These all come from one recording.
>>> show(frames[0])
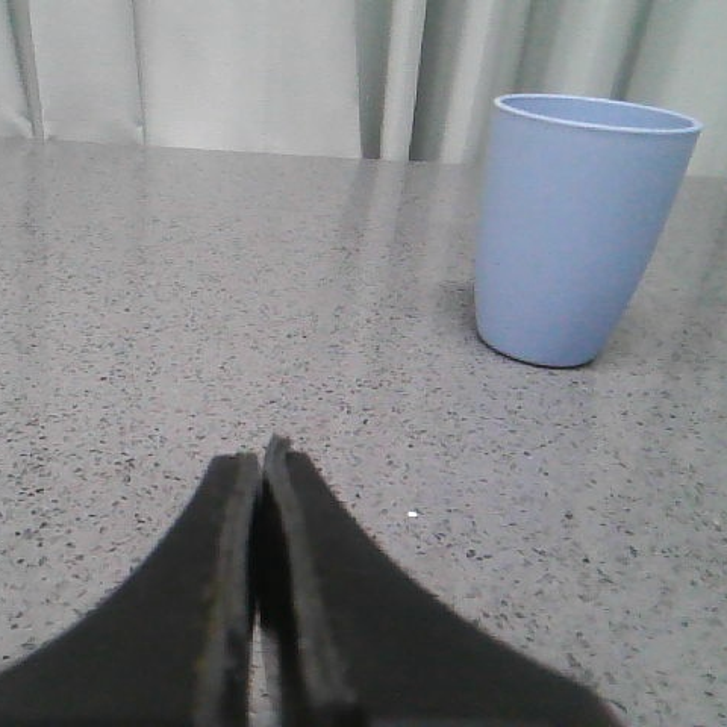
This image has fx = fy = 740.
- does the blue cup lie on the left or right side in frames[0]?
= right
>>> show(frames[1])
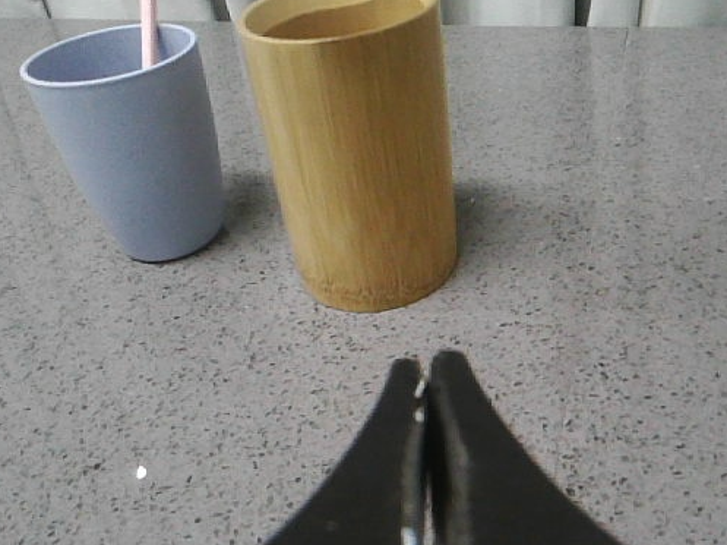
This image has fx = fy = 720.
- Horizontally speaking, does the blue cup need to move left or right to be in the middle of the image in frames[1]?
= right
